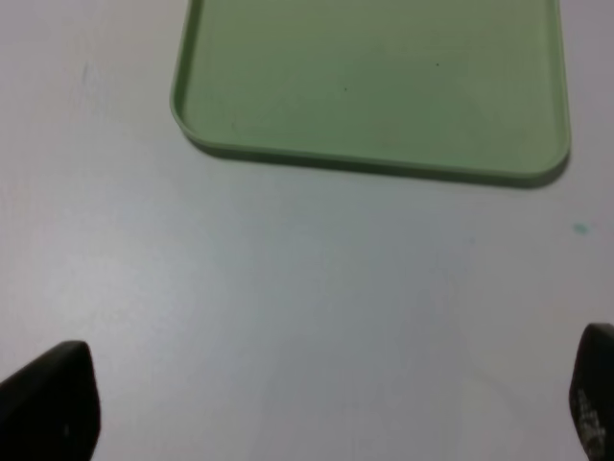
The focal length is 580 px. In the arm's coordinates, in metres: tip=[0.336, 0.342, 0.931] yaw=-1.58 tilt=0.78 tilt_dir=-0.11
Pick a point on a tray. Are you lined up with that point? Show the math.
Tray: at (373, 162)
Where the gripper would land, going straight down: (280, 428)
Error right in the image ≈ 0.058 m
Error up in the image ≈ 0.160 m
Image right, in the arm's axes = (cos(yaw), sin(yaw)) = (cos(-1.58), sin(-1.58)) = (-0.009, -1.000)
Image up, in the arm's axes = (-sin(yaw), cos(yaw)) = (1.000, -0.009)
Move = error right × image right + error up × image up = 0.058 × (-0.009, -1.000) + 0.160 × (1.000, -0.009) = (0.159, -0.059) m
New position = tip + move = (0.336, 0.342) + (0.159, -0.059) = (0.495, 0.283) m
Distance to move = √(0.159² + (-0.059)²) = 0.170 m
Lined up (within 0.02 m)? 0.170 ≥ 0.02, so no
